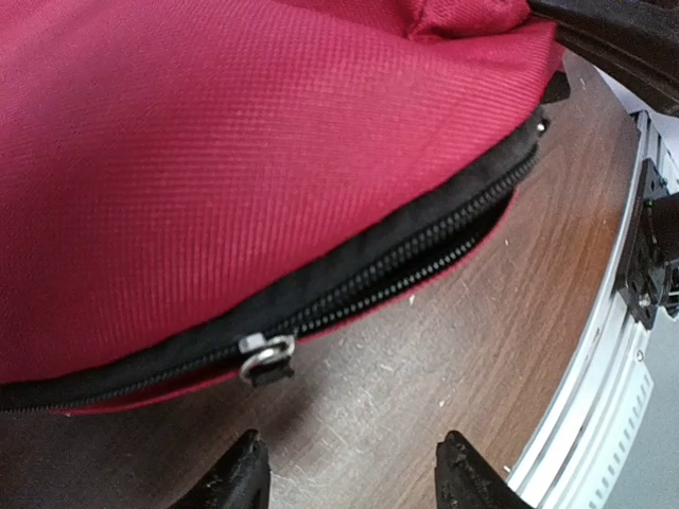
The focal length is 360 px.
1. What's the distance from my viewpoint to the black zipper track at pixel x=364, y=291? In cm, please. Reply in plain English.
Estimated at 6.9 cm.
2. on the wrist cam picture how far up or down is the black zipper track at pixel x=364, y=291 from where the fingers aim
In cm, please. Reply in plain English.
5.3 cm up in the tool frame.
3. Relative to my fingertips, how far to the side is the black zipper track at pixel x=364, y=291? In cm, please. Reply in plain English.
0.2 cm right.
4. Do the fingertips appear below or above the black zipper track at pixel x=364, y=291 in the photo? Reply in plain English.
The fingertips appear below the black zipper track at pixel x=364, y=291 in the photo.
